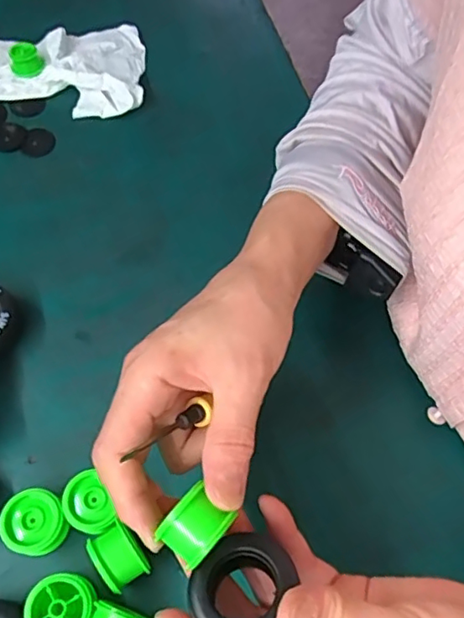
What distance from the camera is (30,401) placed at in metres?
0.364

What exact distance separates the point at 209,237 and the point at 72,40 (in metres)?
0.229

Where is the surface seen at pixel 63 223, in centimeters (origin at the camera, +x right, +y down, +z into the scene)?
(-12.5, -6.3, 43.0)

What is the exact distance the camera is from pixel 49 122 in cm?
46.7

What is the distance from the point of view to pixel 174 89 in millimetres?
487

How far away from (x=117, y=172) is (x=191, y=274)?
10.7 centimetres

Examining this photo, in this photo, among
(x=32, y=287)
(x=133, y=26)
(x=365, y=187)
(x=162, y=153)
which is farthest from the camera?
(x=133, y=26)

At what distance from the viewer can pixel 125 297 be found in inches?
15.76

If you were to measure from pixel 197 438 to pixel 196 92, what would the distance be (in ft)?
1.040

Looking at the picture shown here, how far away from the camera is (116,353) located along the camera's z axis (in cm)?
37.8

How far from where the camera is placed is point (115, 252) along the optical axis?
0.421m

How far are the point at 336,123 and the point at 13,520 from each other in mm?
299

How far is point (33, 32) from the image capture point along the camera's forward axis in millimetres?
494

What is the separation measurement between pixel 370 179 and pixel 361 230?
3.1cm

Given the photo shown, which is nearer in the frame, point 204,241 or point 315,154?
point 315,154

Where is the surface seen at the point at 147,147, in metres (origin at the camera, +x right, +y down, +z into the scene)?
(-0.067, -0.127, 0.457)

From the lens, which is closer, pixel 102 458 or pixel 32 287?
pixel 102 458

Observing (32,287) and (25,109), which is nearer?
(32,287)

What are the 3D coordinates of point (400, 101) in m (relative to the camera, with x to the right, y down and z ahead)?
(0.105, -0.129, 0.359)

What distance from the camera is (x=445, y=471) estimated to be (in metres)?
0.359

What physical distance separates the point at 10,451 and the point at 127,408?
13.7 centimetres

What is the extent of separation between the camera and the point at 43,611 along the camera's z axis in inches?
11.51

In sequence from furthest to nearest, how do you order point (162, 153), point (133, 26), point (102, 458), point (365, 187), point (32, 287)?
point (133, 26), point (162, 153), point (32, 287), point (365, 187), point (102, 458)
